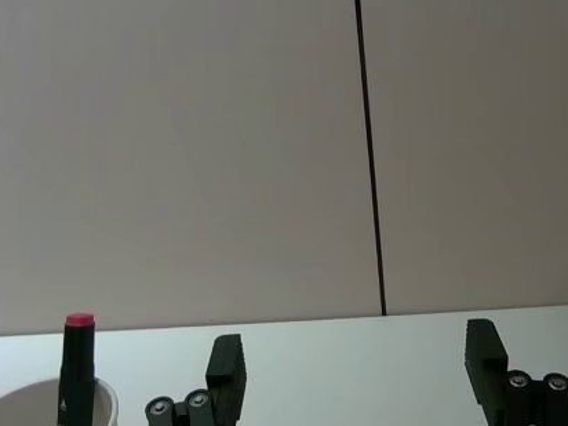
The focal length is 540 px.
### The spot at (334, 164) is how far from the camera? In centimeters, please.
45.4

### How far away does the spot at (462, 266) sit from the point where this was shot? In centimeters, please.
47.9

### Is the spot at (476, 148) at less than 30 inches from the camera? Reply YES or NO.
YES

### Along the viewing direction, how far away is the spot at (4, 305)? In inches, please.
22.5

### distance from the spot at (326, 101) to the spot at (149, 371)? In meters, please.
0.285

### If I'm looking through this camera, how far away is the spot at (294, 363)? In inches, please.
18.8

